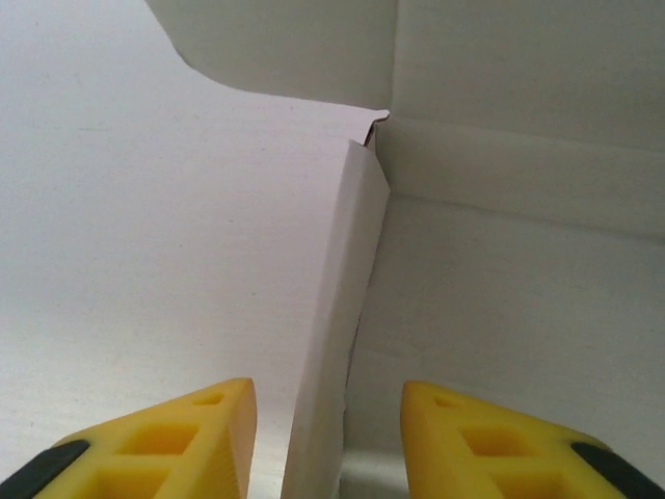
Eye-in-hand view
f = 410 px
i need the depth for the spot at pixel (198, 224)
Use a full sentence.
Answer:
The spot at pixel (198, 224) lies at roughly 12.9 cm from the camera.
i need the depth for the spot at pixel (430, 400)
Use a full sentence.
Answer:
The spot at pixel (430, 400) lies at roughly 7.9 cm from the camera.
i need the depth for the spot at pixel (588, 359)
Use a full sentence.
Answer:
The spot at pixel (588, 359) lies at roughly 11.1 cm from the camera.
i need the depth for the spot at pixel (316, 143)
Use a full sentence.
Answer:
The spot at pixel (316, 143) lies at roughly 12.4 cm from the camera.
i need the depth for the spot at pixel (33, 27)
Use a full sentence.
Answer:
The spot at pixel (33, 27) lies at roughly 14.0 cm from the camera.
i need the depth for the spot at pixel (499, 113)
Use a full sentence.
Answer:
The spot at pixel (499, 113) lies at roughly 11.3 cm from the camera.
